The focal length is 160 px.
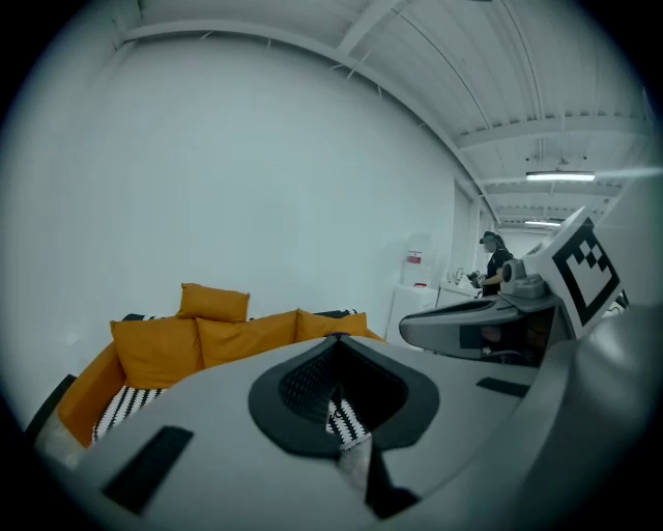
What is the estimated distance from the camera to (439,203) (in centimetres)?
166.1

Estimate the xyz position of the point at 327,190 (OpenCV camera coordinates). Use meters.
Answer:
(-0.036, -0.476, 0.967)

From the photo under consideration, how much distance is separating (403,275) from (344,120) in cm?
138.1

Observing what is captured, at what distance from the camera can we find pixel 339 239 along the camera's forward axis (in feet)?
3.434

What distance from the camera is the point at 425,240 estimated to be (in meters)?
1.184

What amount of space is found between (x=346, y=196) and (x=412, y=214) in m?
0.778

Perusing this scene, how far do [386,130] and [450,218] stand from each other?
1447mm

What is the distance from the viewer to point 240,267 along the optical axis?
30.63 inches

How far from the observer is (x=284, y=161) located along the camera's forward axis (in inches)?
31.99

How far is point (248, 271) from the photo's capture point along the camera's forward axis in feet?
2.623

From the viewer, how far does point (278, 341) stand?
724 millimetres

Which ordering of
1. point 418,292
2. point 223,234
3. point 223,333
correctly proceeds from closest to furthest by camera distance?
point 223,333, point 223,234, point 418,292

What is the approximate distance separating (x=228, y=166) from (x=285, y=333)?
94.4cm

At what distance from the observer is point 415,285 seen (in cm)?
122.3

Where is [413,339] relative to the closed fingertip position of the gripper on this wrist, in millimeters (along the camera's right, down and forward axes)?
(62, 13, 9)

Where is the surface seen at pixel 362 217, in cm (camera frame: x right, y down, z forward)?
(21.1, -33.8, 111.7)

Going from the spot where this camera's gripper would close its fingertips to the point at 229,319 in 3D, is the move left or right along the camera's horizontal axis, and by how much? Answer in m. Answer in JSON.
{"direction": "left", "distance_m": 0.519}

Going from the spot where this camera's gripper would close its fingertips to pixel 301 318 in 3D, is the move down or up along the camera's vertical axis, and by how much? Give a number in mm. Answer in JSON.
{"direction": "down", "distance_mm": 247}

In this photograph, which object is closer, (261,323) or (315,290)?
(261,323)

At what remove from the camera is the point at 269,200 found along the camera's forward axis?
2.655 ft

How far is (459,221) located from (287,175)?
9.943 feet

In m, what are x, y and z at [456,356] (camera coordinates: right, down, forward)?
(0.092, 0.070, 0.089)

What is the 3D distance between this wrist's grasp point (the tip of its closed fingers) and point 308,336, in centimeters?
75.3

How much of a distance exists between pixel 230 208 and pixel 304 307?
72.5 cm

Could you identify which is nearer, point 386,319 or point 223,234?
point 223,234

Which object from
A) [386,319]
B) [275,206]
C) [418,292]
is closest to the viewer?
[275,206]
